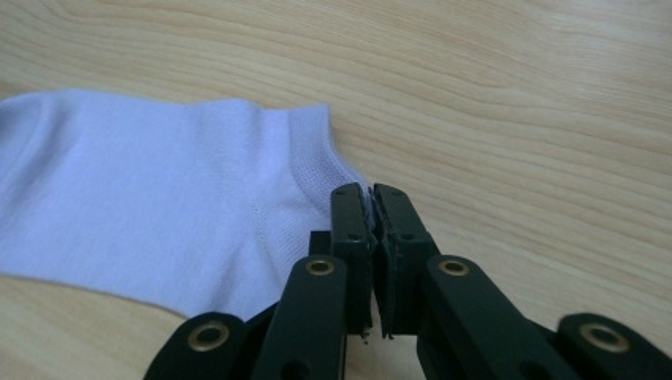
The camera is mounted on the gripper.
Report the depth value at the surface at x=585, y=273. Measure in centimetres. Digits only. 12.0
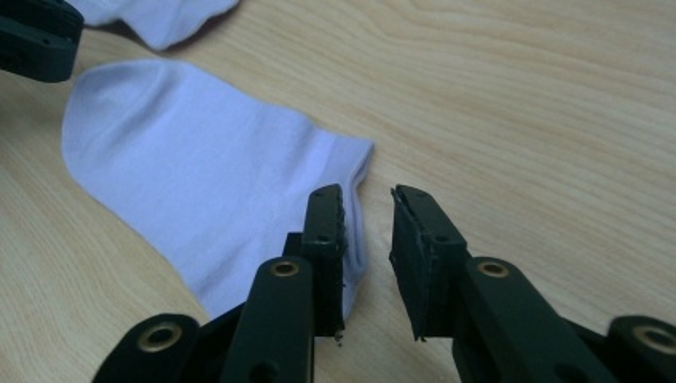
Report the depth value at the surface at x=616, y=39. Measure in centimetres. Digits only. 15.8
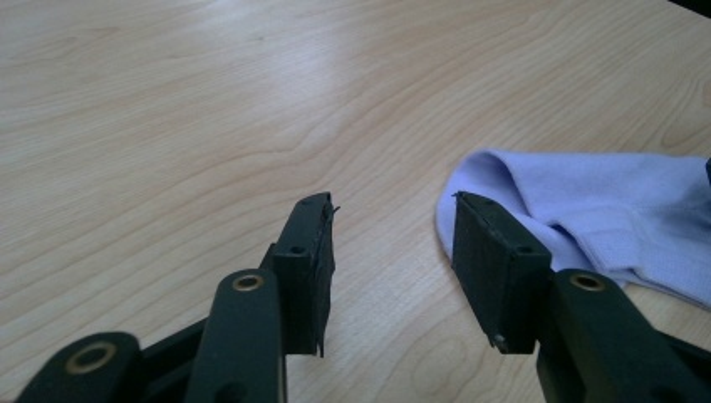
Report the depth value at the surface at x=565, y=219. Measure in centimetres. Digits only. 15.4
